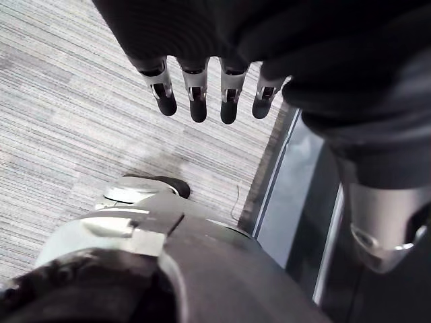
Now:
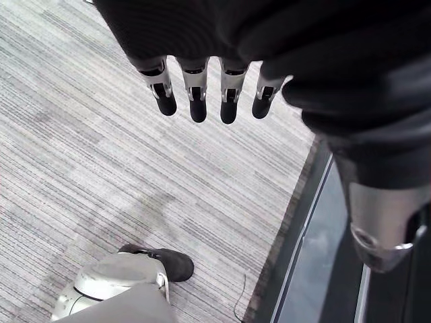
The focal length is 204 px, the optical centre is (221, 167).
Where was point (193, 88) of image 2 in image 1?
on the gripper
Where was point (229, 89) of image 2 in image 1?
on the gripper
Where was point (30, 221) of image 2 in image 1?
[31, 167]
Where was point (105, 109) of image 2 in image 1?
[66, 42]
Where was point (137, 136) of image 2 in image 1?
[107, 69]
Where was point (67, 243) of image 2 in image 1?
[72, 181]
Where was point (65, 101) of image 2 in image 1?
[23, 42]
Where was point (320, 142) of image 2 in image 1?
hidden
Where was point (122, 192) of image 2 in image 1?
[109, 129]
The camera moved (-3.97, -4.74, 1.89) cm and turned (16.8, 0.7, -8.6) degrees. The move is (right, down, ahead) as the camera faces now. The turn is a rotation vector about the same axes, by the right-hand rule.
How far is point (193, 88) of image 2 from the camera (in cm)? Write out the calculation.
Same point in image 1: it moves with the camera, so can't triangulate
Estimated depth ≈ 15.2 cm
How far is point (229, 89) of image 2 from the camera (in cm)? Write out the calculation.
Same point in image 1: it moves with the camera, so can't triangulate
Estimated depth ≈ 15.2 cm
